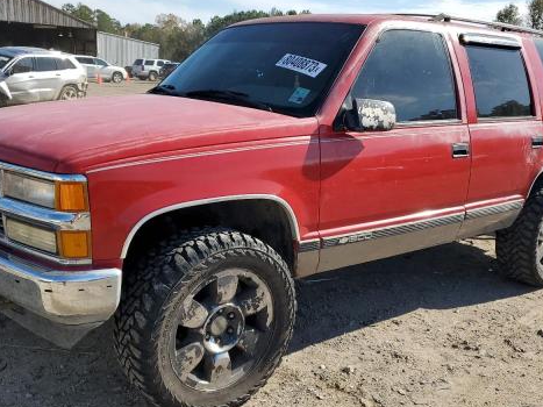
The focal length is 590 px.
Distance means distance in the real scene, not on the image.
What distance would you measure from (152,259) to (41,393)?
1.03 metres

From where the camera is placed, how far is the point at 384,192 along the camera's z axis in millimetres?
3509

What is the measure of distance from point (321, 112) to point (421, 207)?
1.05m

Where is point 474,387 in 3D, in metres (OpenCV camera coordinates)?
(1.17, 1.06, 3.38)

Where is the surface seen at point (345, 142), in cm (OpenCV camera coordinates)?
(41, -34, 326)

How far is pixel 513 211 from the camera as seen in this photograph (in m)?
4.53

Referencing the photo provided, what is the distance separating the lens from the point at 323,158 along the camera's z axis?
316cm

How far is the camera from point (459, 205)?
4048 millimetres

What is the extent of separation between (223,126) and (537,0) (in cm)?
4121

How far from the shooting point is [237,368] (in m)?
3.06

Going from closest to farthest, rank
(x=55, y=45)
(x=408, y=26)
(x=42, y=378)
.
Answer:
1. (x=42, y=378)
2. (x=408, y=26)
3. (x=55, y=45)

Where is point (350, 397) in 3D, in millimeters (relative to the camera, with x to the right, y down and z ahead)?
(432, 1057, 3212)

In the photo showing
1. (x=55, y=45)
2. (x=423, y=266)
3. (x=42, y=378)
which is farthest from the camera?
(x=55, y=45)

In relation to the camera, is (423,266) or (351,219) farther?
(423,266)

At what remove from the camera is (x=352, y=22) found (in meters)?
3.63

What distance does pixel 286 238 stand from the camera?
10.6 feet

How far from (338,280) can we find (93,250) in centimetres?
275

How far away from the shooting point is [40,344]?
353 centimetres

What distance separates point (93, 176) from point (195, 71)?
181 cm

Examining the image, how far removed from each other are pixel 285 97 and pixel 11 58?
1447 cm

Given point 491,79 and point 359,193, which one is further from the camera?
point 491,79

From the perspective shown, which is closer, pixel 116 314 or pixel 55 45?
pixel 116 314

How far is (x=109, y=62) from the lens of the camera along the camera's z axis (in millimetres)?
48315
